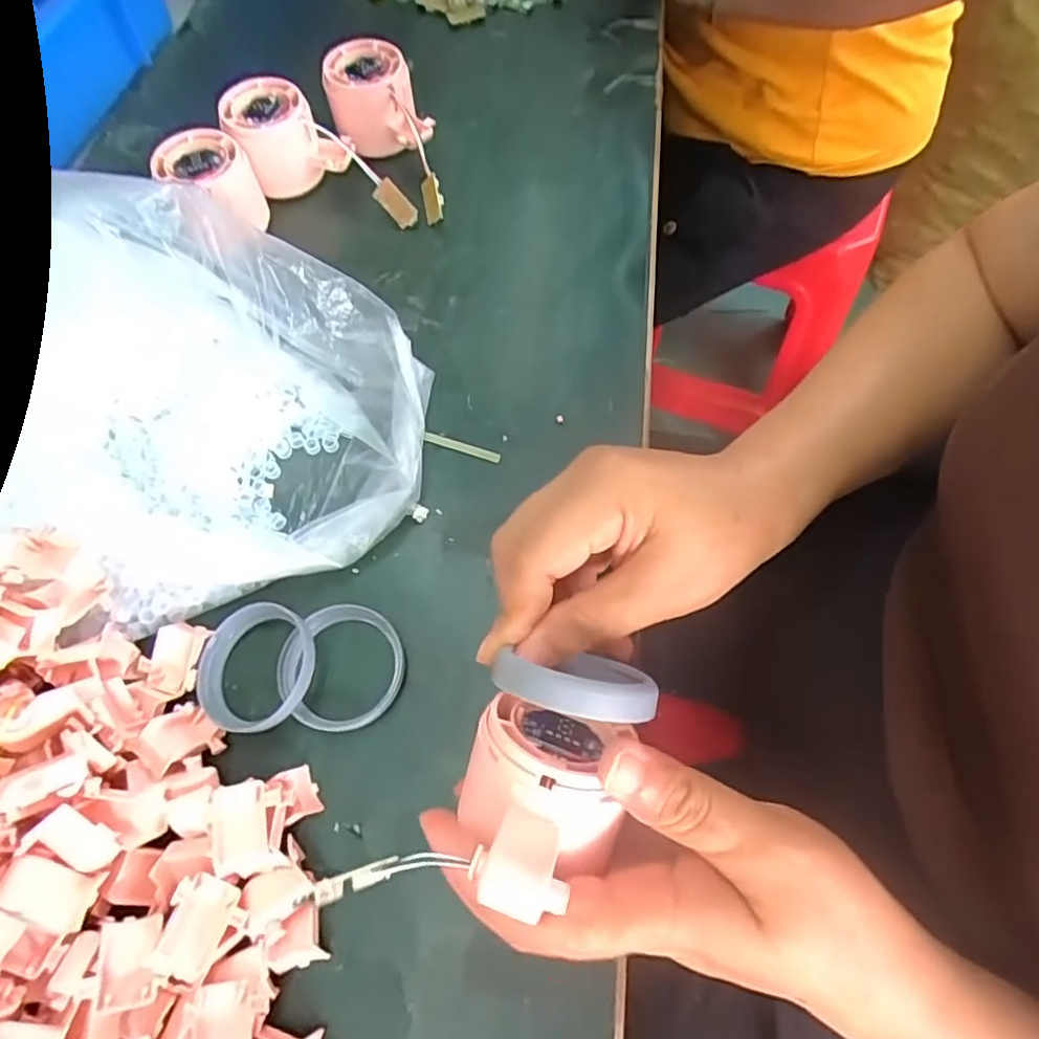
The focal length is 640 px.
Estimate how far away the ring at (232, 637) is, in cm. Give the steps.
Edge pixels: (255, 603), (255, 733)
Physical size ≈ 6.1 cm
Size in pixels = 733 − 603 = 130 px
Distance = focal length × physical size / size in pixels = 640 × 6.1 / 130 = 30.0 cm
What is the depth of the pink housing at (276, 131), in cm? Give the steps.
Edge pixels: (239, 81), (311, 191)
Physical size ≈ 9.1 cm
Size in pixels = √((311 − 239)² + (191 − 81)²) = 131 px
Distance = focal length × physical size / size in pixels = 640 × 9.1 / 131 = 44.5 cm
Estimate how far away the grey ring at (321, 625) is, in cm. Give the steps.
Edge pixels: (276, 668), (406, 668)
Physical size ≈ 6.2 cm
Size in pixels = 406 − 276 = 130 px
Distance = focal length × physical size / size in pixels = 640 × 6.2 / 130 = 30.5 cm
